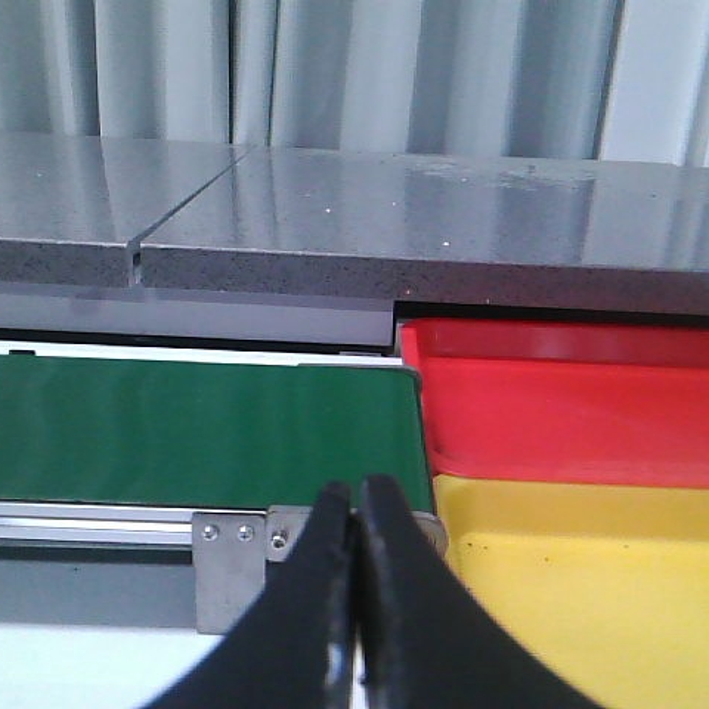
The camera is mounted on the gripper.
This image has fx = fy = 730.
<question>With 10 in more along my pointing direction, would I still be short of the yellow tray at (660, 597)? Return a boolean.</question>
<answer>false</answer>
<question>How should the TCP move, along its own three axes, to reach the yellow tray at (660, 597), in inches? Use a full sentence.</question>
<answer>Using the gripper's own axes, the move from the fingertips to the yellow tray at (660, 597) is 6.1 in right, 7.4 in down and 8.3 in forward.</answer>
